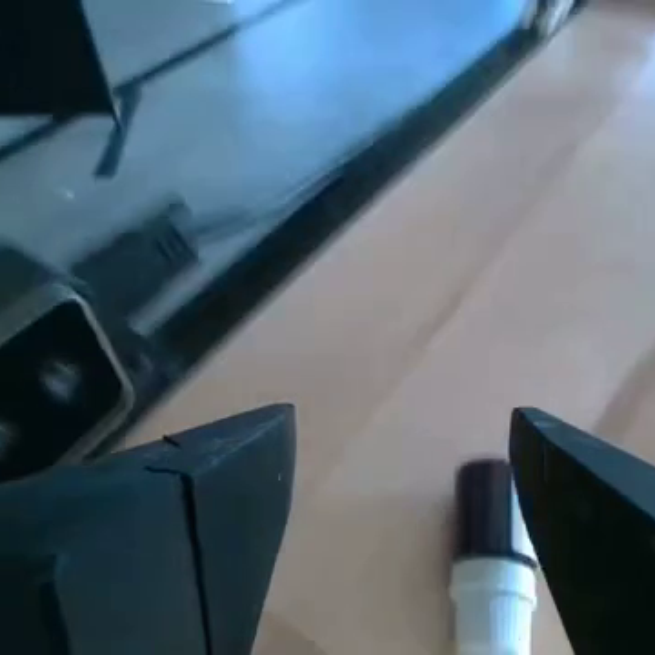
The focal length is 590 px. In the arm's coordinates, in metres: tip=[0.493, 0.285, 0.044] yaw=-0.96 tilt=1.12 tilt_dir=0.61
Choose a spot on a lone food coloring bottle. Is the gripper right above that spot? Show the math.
Lone food coloring bottle: at (490, 548)
Spot straight below the gripper: (398, 530)
Gap right in the picture ≈ 0.020 m
Gap up in the picture ≈ -0.008 m
Picture right, in the arm's axes = (cos(yaw), sin(yaw)) = (cos(-0.96), sin(-0.96)) = (0.574, -0.819)
Picture up, in the arm's axes = (-sin(yaw), cos(yaw)) = (0.819, 0.574)
Move = gap right × picture right + gap up × picture up = 0.020 × (0.574, -0.819) + (-0.008) × (0.819, 0.574) = (0.005, -0.021) m
Target = tip + move = (0.493, 0.285) + (0.005, -0.021) = (0.498, 0.264) m
Length of the move = √(0.005² + (-0.021)²) = 0.022 m
Lined up (within 0.02 m)? 0.022 ≥ 0.02, so no
